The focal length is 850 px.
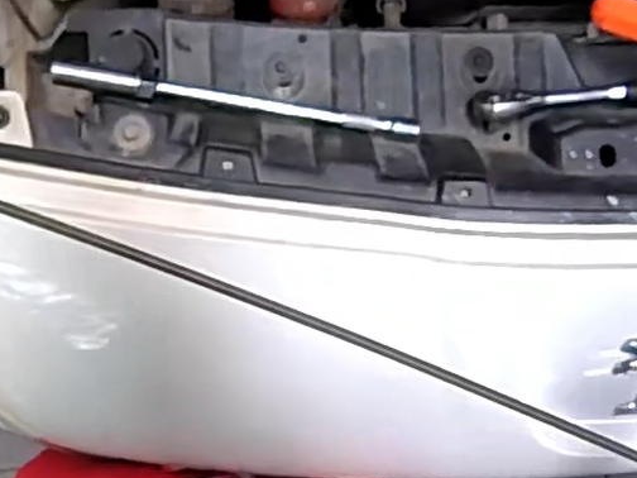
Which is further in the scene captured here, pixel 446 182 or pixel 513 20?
pixel 513 20

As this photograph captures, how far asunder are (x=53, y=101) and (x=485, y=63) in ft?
1.146

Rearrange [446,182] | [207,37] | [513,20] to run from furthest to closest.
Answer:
[513,20]
[207,37]
[446,182]

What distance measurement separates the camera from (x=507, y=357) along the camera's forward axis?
58.7 cm

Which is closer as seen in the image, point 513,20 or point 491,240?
point 491,240

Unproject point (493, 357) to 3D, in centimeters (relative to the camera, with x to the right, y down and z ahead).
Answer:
(12.5, 8.4, 58.7)

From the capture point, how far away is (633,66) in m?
0.655

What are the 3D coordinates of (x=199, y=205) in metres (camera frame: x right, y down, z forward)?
(-0.076, -0.021, 0.564)

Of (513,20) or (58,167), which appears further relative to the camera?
(513,20)

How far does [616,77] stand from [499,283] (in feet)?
0.667

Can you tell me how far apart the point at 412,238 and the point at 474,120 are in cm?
12.2

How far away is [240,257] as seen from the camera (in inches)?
22.57

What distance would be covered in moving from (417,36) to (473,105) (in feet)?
0.225

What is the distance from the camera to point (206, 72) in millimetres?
635

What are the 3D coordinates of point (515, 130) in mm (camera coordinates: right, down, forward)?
(151, -82, 640)

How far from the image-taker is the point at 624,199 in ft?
1.855

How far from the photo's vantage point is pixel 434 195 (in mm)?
567

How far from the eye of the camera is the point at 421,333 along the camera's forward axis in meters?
0.586

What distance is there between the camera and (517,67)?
0.644 m

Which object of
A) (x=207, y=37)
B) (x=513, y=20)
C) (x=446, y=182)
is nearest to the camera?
(x=446, y=182)

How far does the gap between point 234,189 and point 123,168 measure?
0.242 feet

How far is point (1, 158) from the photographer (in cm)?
56.7

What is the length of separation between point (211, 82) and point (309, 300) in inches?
7.02
